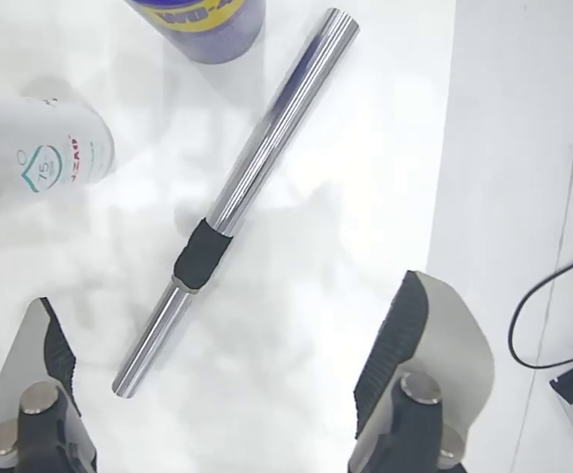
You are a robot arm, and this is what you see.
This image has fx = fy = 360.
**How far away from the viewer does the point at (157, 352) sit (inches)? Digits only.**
8.2

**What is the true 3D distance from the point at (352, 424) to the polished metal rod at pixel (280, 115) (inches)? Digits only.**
7.6

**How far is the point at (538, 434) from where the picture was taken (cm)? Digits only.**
97.0

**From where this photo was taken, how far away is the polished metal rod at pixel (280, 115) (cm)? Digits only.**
16.7

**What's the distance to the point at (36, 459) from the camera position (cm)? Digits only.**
6.1

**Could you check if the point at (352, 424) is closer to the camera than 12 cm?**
No.

